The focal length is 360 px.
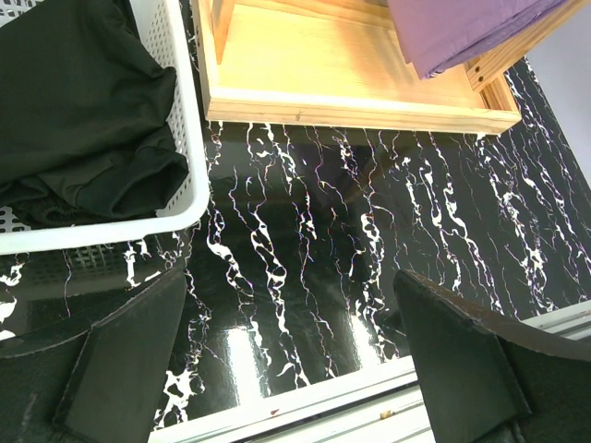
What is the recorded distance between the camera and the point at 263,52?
0.56 metres

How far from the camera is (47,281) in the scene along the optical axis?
14.34 inches

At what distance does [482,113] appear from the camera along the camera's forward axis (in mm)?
622

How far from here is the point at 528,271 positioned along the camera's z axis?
60.7 centimetres

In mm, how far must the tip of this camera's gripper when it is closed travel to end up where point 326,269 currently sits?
333

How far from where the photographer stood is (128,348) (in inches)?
3.77

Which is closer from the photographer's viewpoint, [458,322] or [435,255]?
[458,322]

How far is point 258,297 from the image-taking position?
434mm

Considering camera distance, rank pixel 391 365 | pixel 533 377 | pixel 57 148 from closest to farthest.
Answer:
pixel 533 377, pixel 57 148, pixel 391 365

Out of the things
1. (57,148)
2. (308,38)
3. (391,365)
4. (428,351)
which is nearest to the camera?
(428,351)

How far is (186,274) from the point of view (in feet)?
1.36

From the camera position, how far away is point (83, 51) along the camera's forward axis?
35.9cm

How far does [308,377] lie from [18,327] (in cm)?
30.5

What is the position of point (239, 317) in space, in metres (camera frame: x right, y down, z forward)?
(-0.066, 0.108, 0.418)

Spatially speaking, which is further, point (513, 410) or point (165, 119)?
point (165, 119)

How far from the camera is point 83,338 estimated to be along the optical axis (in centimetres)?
7.6

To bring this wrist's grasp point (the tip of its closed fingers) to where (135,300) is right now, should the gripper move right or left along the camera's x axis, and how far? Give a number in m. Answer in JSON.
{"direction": "left", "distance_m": 0.044}

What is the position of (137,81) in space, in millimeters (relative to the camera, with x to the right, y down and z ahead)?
(-170, -152, 379)

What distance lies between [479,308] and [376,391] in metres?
0.40

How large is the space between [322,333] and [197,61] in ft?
1.36

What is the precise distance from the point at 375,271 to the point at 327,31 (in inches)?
16.71

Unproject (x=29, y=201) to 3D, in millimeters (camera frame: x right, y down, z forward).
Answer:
(-237, -21, 316)

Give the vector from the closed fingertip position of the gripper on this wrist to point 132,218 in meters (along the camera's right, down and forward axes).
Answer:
(-0.158, -0.026, 0.200)

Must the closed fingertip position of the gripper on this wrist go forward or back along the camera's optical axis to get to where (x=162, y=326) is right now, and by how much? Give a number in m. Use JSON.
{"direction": "back", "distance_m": 0.029}

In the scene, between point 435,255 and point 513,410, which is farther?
point 435,255

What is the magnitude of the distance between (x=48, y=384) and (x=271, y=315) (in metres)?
0.38

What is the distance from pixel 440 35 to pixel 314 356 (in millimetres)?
464
